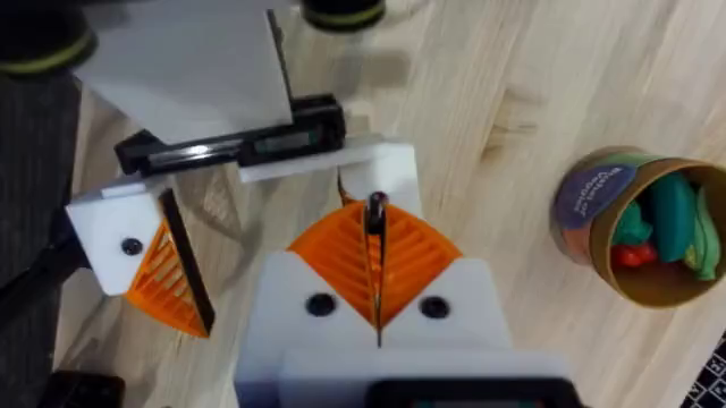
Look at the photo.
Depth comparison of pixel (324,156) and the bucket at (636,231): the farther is the bucket at (636,231).
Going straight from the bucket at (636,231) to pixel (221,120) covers 372 mm.
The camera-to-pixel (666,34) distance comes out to 407 mm.
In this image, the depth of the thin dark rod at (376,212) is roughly 189 mm.
